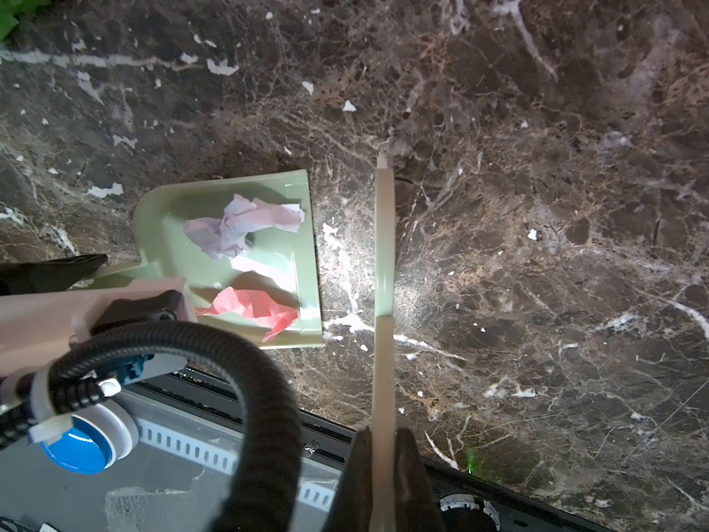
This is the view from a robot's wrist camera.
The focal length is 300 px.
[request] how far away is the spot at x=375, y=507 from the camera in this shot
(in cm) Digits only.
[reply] 7.1
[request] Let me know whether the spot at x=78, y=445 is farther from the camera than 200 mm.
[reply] yes
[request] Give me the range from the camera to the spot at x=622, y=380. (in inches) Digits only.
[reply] 8.8
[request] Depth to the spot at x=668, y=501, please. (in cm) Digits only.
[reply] 25.6
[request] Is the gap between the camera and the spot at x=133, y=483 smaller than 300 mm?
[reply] no
